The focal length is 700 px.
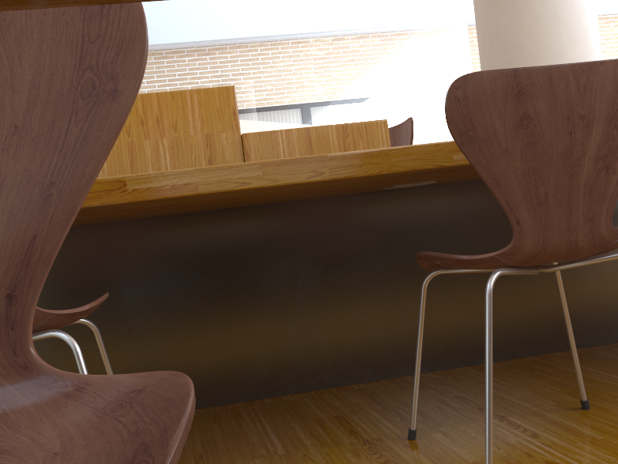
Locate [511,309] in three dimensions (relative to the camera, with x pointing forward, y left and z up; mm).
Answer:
(2165, -617, -237)

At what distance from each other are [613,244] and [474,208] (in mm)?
894

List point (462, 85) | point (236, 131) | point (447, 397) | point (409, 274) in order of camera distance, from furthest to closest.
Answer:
point (236, 131) > point (409, 274) > point (447, 397) > point (462, 85)

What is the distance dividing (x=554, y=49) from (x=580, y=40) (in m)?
0.10

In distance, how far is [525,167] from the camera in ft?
3.87

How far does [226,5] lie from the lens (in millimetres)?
6766

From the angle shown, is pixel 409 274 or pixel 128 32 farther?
pixel 409 274

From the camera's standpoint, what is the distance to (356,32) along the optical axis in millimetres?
7026

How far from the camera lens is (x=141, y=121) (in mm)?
2178

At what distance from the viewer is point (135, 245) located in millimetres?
1936

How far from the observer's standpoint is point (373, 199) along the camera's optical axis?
208cm

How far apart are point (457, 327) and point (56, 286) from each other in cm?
117

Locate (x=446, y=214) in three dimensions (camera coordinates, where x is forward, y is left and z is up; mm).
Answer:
(2126, -412, 52)

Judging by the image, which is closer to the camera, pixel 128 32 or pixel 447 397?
pixel 128 32

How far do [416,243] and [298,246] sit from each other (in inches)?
14.2

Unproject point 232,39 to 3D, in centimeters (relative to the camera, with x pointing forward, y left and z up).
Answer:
(677, 74, 185)

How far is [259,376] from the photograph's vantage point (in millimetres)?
2001

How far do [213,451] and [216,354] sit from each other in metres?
0.45

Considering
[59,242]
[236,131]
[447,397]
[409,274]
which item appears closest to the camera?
[59,242]

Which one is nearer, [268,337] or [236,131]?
[268,337]

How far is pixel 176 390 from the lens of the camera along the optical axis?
0.36 metres

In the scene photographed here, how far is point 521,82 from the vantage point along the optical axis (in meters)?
1.16

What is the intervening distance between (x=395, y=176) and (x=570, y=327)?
516 millimetres
